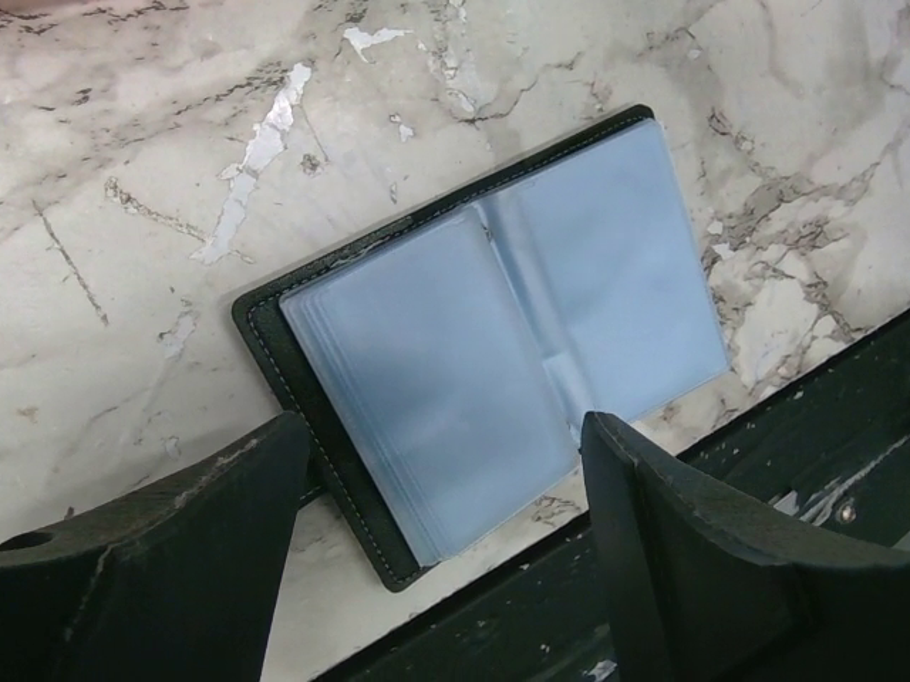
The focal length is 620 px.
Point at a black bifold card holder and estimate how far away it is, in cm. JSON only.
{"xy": [509, 313], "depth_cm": 19.5}
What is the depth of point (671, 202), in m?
0.208
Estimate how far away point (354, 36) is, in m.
0.172
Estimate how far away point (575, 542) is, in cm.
23.5
